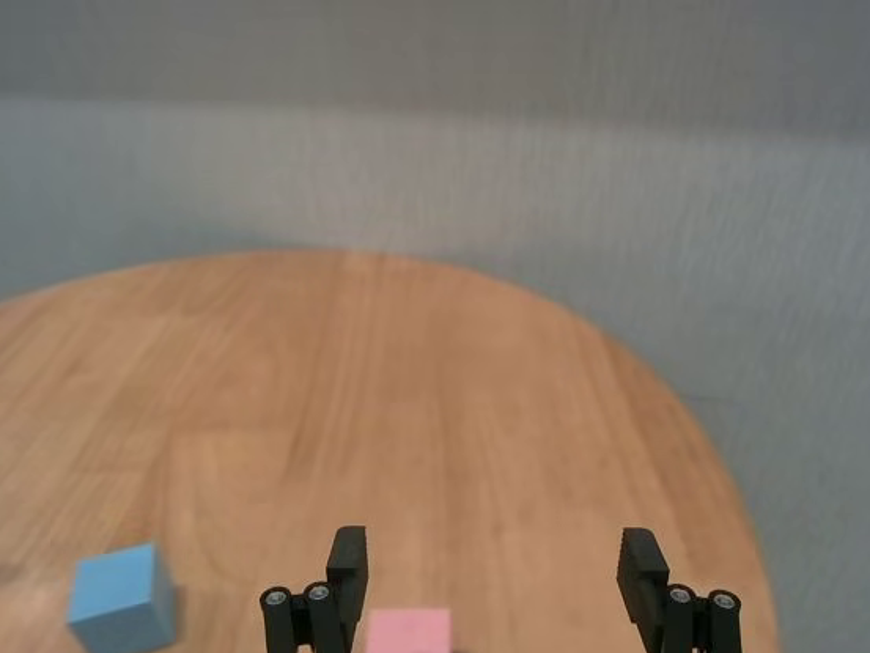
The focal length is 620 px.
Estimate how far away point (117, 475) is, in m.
0.33
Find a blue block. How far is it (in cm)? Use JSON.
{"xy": [123, 601], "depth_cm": 23.7}
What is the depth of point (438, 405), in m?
0.38
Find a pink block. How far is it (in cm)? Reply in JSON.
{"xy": [409, 638], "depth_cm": 22.1}
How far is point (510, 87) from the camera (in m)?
0.44
